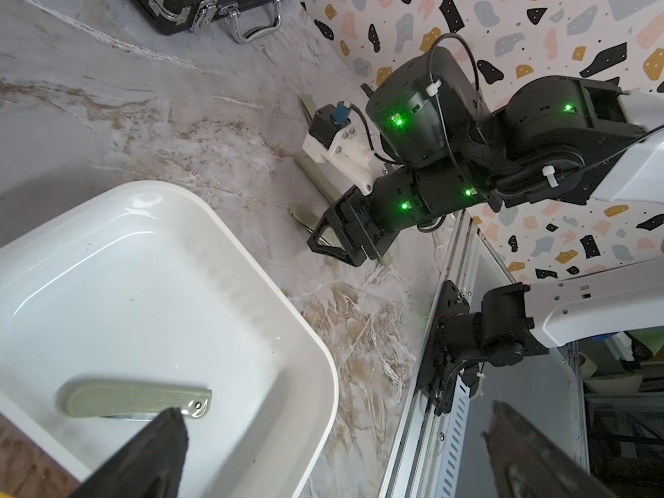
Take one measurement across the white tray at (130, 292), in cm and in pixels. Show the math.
Actual size ≈ 24.5 cm
Edge pixels: (21, 236), (303, 483)
Size in pixels = sqrt((303 - 21)^2 + (483 - 236)^2) = 375 px
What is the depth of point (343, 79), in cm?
57.9
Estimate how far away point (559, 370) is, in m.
0.79
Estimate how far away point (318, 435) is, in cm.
27.5
